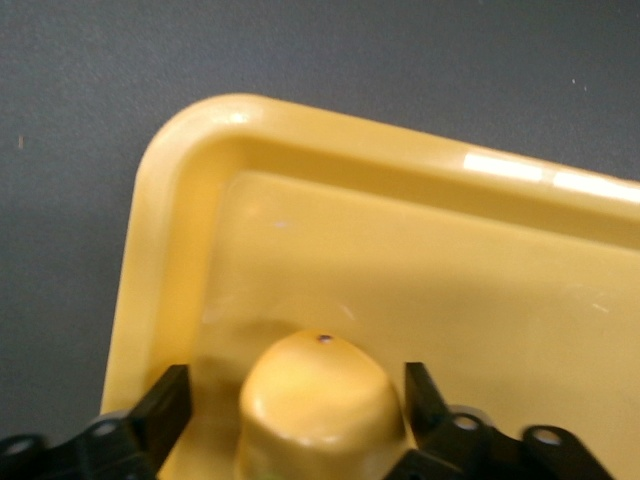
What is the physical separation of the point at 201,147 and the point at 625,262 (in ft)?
0.651

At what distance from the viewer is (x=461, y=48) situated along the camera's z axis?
170 millimetres

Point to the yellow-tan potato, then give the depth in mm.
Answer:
[320, 401], 132 mm

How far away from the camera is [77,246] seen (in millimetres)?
164

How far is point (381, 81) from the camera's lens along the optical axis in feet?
0.553

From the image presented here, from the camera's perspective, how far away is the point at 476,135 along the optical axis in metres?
0.174

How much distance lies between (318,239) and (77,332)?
0.113 m

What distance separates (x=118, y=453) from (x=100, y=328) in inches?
3.55

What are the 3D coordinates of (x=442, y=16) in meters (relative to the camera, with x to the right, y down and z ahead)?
(0.052, -0.100, 0.168)

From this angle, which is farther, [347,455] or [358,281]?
[358,281]

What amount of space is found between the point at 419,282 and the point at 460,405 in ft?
0.202

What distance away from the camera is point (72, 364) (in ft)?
0.553

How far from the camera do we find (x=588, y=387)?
0.187 meters

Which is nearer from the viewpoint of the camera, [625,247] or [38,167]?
[38,167]

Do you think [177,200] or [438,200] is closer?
[177,200]

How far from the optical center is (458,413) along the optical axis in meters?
0.113

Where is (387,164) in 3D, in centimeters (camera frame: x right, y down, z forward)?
(2.5, -3.1, 15.0)

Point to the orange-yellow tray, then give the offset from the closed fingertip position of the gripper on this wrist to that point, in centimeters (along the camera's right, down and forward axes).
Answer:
(181, 251), offset (-4.5, -5.9, -1.4)

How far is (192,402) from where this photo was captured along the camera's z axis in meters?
0.155
